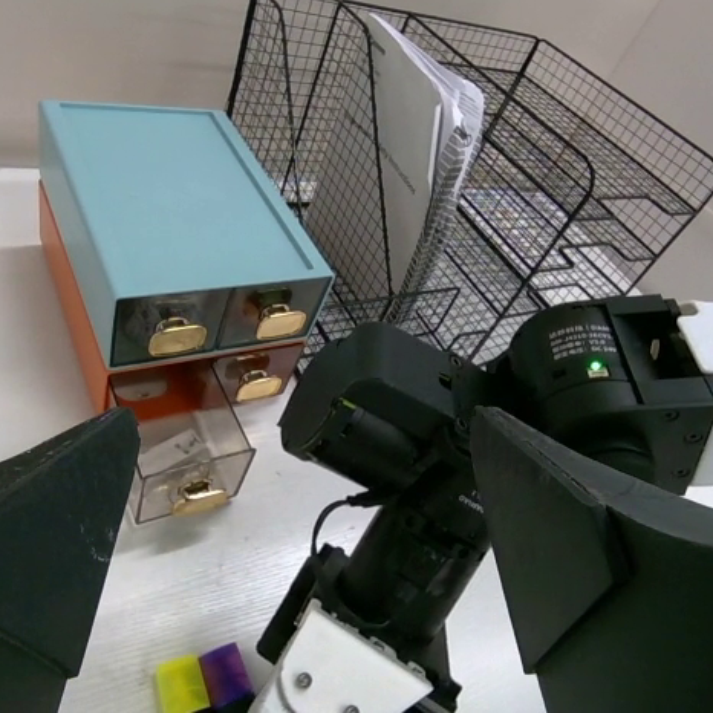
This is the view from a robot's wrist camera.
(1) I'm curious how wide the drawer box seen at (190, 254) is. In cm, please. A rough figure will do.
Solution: 17 centimetres
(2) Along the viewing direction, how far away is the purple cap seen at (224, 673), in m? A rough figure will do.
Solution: 0.36 metres
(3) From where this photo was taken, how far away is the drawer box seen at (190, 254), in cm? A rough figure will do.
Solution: 41 centimetres
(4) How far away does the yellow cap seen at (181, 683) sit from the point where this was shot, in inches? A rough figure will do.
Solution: 14 inches
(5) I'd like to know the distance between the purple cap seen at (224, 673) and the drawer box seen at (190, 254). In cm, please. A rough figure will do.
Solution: 27 centimetres
